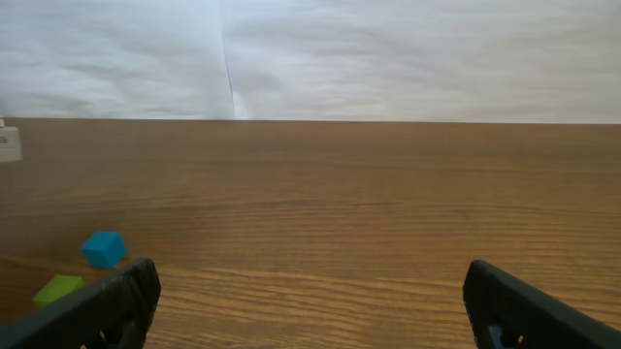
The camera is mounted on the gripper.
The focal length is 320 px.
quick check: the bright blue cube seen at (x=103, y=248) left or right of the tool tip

From what I can see, left.

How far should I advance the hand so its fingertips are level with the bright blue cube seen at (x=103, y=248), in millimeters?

Something like 170 mm.

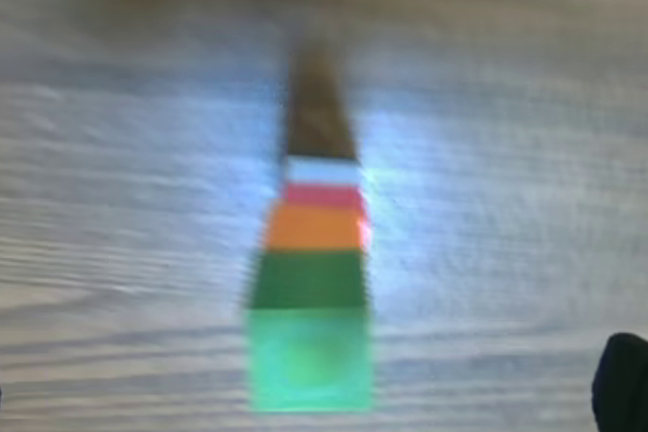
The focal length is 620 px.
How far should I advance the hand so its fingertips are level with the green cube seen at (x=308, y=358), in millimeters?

Something like 20 mm.

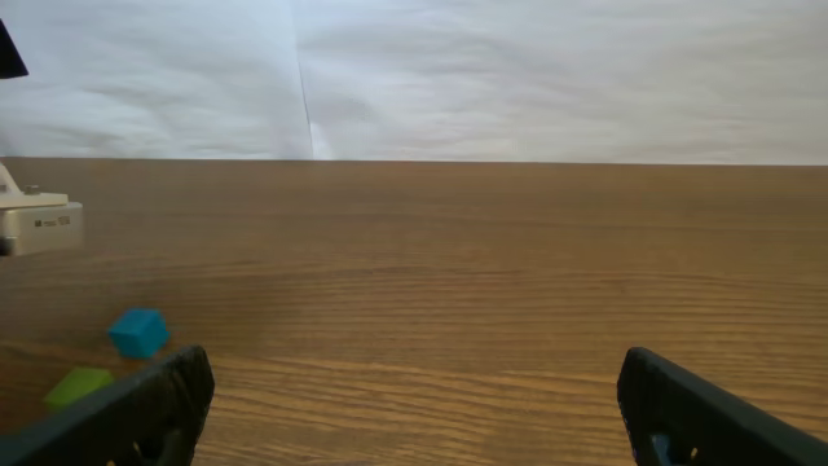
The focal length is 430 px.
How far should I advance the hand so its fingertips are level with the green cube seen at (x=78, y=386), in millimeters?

Something like 119 mm.

